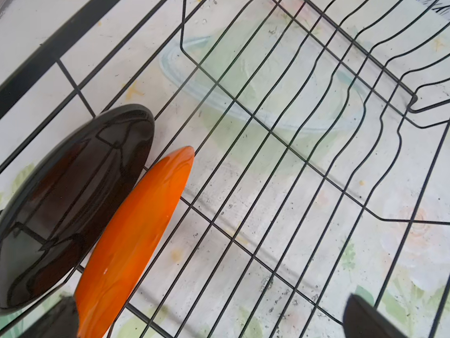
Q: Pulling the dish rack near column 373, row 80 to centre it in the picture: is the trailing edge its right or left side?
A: right
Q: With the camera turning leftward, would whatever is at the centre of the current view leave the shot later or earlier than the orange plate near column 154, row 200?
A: earlier
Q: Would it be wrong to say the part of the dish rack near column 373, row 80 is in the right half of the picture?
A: no
